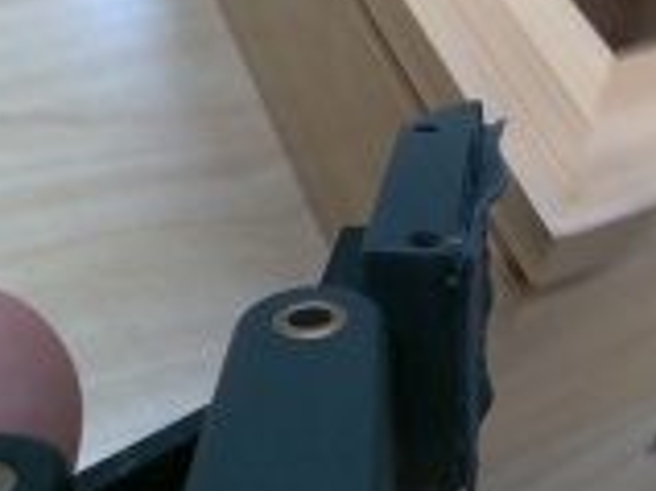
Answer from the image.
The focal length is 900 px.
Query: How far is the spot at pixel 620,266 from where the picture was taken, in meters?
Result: 0.116 m
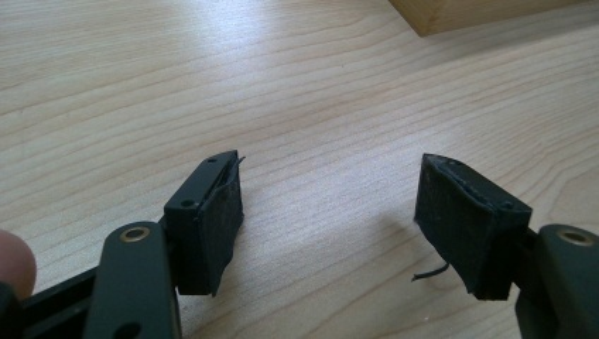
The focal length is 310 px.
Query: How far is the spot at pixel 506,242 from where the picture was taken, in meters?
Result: 0.063 m
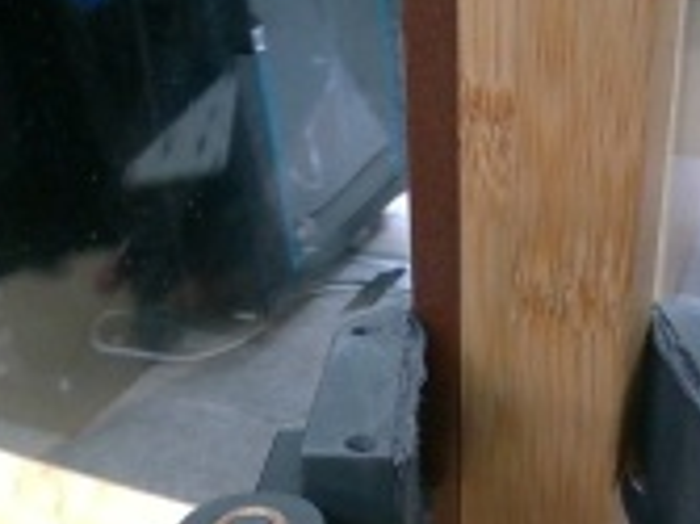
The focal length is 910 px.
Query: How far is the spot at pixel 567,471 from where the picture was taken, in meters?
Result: 0.098 m
